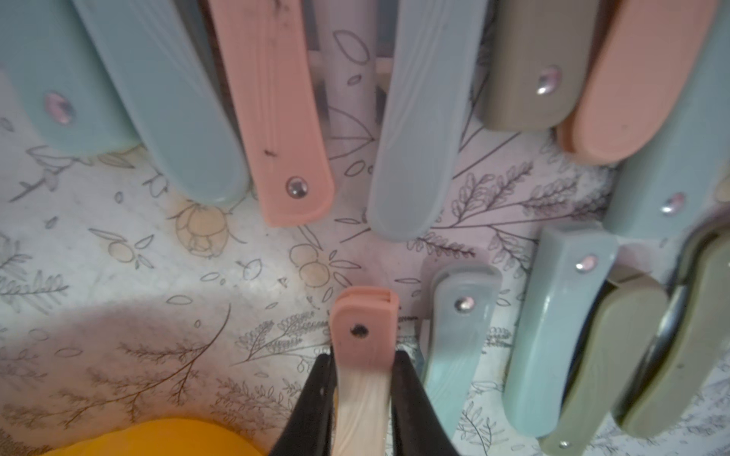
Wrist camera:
<question>How far off is the folded pink fruit knife @ [363, 331] from whoever took this picture, in centimeters? Tell me briefly.</question>
<answer>Approximately 8.5 cm.</answer>
<question>pointing at the folded pink fruit knife @ [363, 331]: required horizontal and vertical move
I need it in centimeters. Answer in a sentence.</question>
<answer>You'd go 0.0 cm to the right and 2.1 cm up.</answer>
